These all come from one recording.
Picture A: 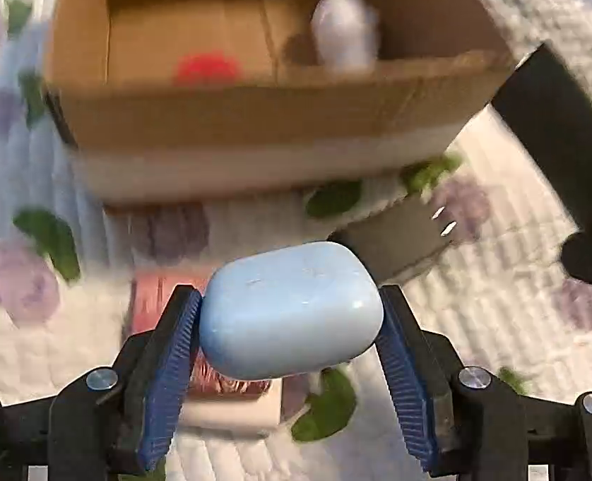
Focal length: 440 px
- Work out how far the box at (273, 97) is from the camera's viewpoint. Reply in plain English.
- I'd estimate 15.3 cm.
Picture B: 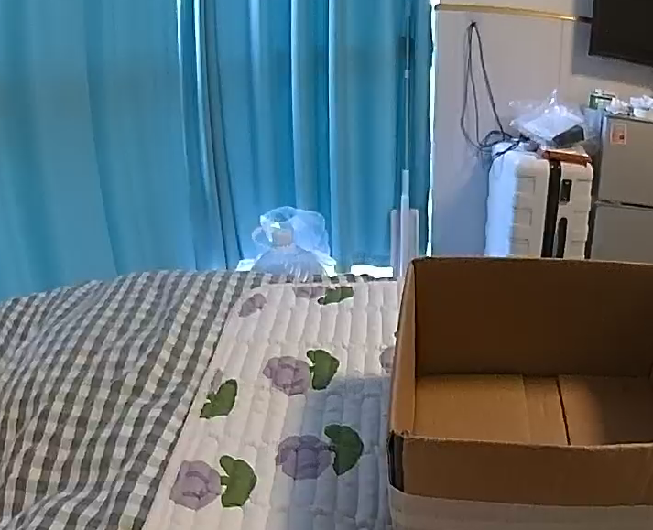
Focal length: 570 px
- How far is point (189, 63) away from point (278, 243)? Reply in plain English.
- Looks like 94.0 cm.
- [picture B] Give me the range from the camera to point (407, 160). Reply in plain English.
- Approximately 219.4 cm.
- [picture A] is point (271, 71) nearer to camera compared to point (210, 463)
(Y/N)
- N
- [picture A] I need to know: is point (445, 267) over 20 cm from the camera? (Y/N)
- Y
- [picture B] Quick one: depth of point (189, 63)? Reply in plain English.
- I'd say 206.9 cm.
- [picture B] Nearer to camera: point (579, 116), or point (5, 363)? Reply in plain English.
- Point (5, 363) is the nearer one.
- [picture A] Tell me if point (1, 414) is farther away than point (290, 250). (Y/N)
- N
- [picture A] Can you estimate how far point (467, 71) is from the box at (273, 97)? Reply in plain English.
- I get 8.9 cm.
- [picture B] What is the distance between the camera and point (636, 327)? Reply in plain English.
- I'd say 39.9 cm.
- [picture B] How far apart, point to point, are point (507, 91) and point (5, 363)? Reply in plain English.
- Roughly 191.1 cm in a straight line.
